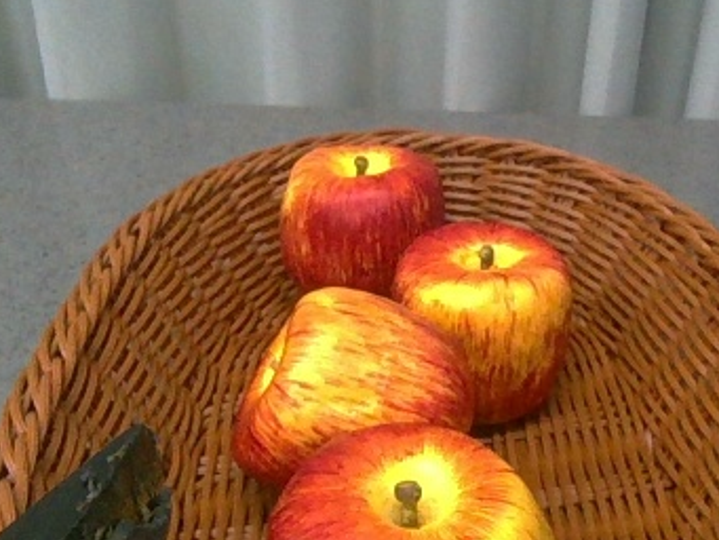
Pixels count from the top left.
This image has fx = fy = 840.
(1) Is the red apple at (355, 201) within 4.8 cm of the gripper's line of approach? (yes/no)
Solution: no
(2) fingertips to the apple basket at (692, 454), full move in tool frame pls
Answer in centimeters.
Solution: The gripper should go 8.3 cm right, 13.1 cm down and 13.5 cm forward.
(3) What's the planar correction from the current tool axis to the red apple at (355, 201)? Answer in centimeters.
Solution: Aligning the claw with the red apple at (355, 201) in the gripper frame takes 3.5 cm left and 7.5 cm down.
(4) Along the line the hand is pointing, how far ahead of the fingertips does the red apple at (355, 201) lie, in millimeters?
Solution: Looks like 216 mm.
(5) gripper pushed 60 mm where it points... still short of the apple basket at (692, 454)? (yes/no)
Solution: yes
